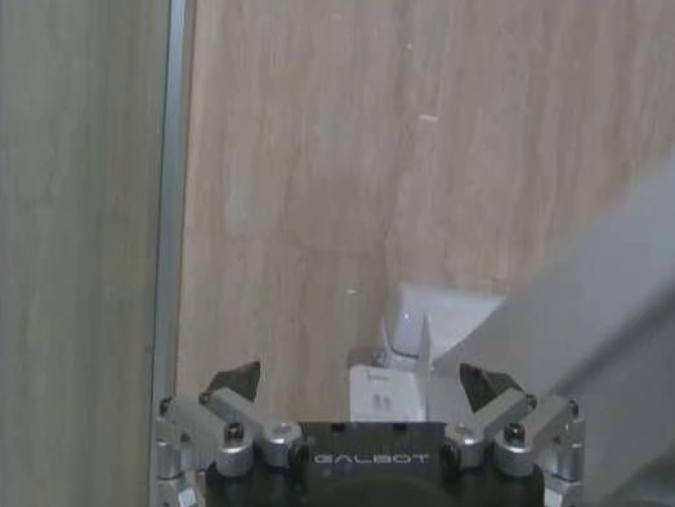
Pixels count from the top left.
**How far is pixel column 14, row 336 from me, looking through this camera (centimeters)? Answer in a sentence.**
The camera is separated from pixel column 14, row 336 by 43.0 centimeters.

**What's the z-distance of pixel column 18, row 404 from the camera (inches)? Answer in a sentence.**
Along the camera's viewing axis, pixel column 18, row 404 is 17.6 inches out.

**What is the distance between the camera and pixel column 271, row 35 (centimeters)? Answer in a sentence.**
Measured from the camera, pixel column 271, row 35 is 73.2 centimeters away.

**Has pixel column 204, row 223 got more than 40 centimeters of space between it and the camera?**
yep

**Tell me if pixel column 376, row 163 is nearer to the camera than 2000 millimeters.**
yep

